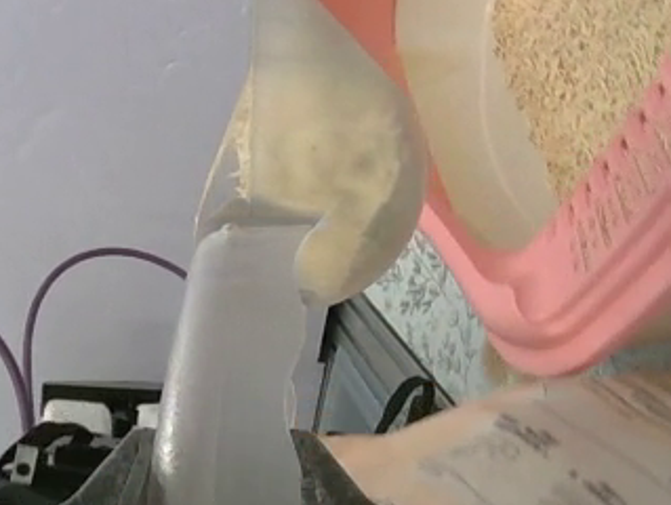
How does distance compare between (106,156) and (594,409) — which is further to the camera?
(106,156)

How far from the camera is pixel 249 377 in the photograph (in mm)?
140

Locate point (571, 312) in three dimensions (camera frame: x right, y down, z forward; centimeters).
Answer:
(9.3, 2.5, 34.4)

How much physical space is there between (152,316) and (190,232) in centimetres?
9.5

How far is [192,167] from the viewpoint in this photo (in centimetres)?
78.0

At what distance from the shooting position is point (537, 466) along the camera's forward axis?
285 millimetres

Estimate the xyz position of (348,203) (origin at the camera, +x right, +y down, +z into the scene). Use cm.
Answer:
(0.2, -1.0, 17.8)

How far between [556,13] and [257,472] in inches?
17.47

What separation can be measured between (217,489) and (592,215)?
0.832 ft

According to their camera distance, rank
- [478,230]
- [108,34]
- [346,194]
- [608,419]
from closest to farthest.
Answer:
1. [346,194]
2. [608,419]
3. [478,230]
4. [108,34]

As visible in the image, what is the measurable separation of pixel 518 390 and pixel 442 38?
0.319 meters

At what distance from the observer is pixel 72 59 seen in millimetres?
718

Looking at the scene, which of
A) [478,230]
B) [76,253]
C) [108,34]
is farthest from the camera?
[76,253]

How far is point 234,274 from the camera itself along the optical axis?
6.16 inches

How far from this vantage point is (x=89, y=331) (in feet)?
2.624

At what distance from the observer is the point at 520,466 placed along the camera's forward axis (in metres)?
0.287

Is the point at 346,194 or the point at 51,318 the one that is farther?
the point at 51,318

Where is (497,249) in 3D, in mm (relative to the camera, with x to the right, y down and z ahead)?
(78, -1, 420)

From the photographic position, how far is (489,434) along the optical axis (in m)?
0.307

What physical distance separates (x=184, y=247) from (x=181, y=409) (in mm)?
683

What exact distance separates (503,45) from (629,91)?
0.156 m

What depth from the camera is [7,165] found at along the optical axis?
0.728m
